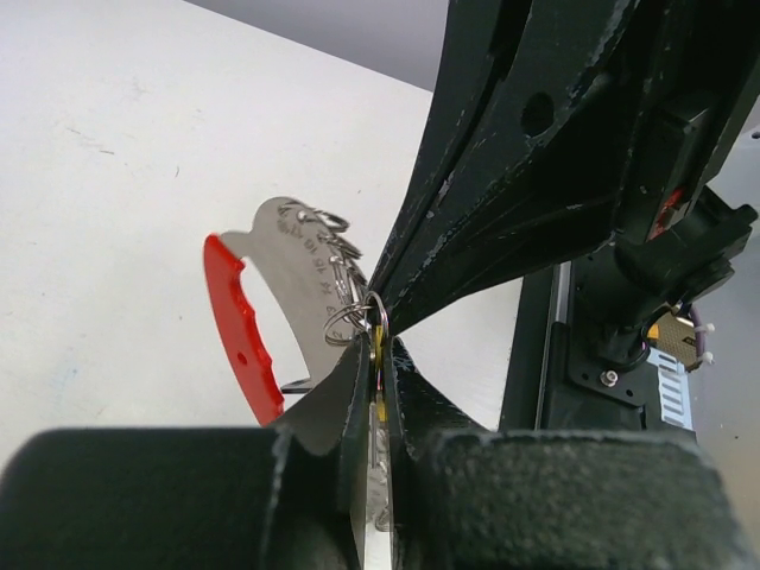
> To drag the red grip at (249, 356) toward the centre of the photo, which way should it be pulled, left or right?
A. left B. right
B. right
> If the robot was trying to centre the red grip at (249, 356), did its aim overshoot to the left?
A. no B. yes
A. no
